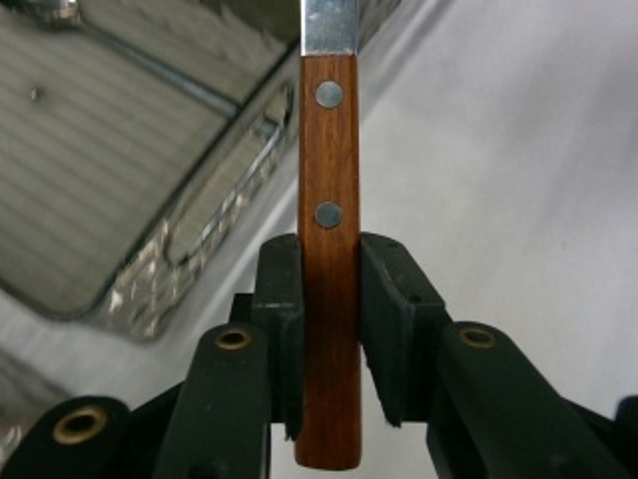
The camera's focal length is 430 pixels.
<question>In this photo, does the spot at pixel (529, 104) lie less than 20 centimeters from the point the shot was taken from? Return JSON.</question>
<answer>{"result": false}</answer>
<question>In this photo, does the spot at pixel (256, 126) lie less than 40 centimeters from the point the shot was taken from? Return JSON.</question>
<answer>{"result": true}</answer>
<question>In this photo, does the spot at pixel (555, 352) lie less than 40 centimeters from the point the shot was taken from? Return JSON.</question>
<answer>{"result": true}</answer>
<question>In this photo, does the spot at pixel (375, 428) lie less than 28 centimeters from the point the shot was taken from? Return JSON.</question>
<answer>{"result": true}</answer>
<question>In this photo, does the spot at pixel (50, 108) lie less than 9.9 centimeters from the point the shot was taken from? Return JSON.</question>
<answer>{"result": false}</answer>
